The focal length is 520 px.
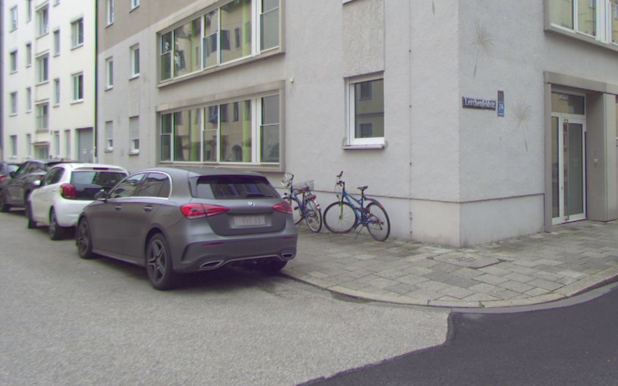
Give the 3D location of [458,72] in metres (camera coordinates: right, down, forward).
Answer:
(2.42, -1.88, 8.10)

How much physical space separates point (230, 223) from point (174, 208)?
67 centimetres

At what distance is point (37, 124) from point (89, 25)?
9502mm

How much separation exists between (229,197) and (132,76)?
16845mm

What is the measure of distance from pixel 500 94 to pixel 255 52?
679 centimetres

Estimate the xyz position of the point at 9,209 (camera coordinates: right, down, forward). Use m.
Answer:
(-9.10, 0.45, 16.78)

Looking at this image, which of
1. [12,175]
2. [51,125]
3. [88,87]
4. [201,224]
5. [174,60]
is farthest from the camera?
[51,125]

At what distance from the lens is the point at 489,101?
27.9 feet

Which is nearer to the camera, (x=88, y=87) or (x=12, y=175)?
(x=12, y=175)

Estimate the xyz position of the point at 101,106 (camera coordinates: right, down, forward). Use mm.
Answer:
(-9478, -3895, 24442)

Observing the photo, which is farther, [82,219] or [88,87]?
[88,87]

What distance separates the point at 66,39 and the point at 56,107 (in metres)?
3.65

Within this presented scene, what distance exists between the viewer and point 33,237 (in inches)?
414

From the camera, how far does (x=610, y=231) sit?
967 centimetres

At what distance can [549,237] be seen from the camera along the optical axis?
900cm

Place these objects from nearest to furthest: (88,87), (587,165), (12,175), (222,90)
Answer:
(587,165)
(222,90)
(12,175)
(88,87)

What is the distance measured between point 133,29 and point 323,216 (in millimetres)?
14202

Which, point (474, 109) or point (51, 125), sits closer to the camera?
point (474, 109)

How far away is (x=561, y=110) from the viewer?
11.9m

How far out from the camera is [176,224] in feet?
20.0

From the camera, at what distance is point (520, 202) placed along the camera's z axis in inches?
364

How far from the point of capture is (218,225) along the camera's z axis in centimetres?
613

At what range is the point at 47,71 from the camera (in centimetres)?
3062
